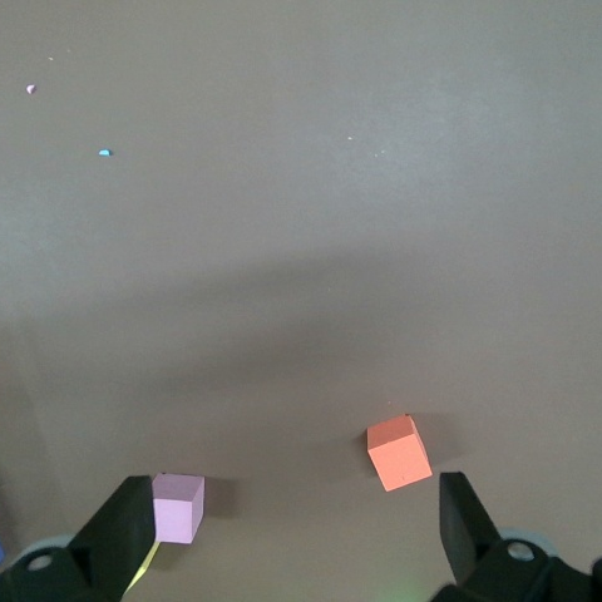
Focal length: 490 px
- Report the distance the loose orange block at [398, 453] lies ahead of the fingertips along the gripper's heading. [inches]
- approx. 15.6 inches
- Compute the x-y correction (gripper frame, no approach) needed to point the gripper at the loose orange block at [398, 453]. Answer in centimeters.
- right: 9.5 centimeters, down: 16.6 centimeters
